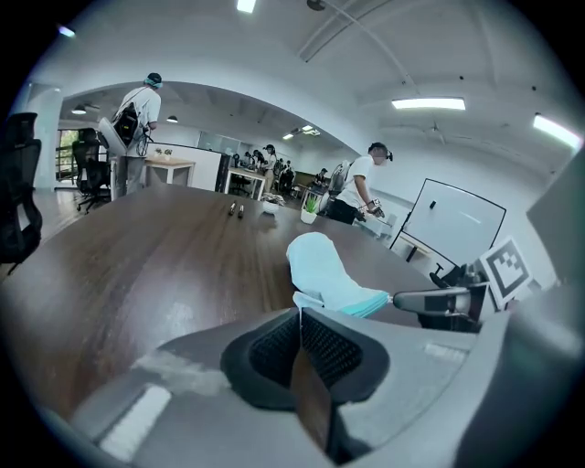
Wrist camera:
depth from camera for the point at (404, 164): 2.47 m
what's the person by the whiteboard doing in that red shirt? the shirt is white, not red, and they're looking down at something near their hands.
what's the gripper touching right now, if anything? looks like a soft light blue item
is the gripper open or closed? closed, or very nearly
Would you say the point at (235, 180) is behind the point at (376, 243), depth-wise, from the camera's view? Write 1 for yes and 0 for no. 1
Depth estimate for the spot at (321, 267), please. 0.22 m
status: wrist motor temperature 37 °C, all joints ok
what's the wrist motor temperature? 37 °C
